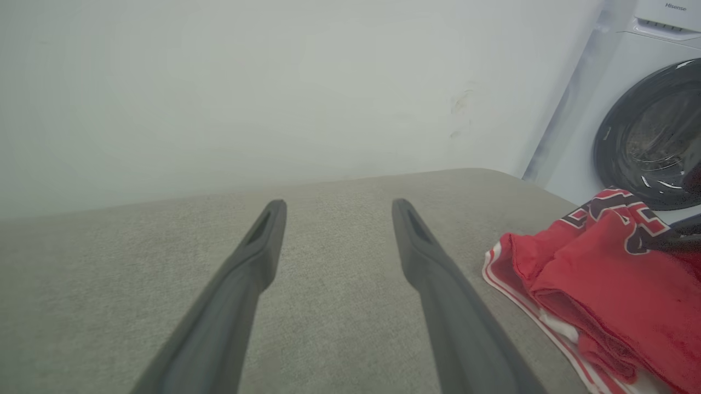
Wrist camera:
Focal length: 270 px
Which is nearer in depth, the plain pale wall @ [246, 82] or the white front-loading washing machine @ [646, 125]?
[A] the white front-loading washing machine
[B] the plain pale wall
B
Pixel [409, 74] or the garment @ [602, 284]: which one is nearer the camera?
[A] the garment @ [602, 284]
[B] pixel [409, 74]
A
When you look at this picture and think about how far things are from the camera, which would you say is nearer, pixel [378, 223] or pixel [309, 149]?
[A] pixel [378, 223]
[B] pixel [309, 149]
A
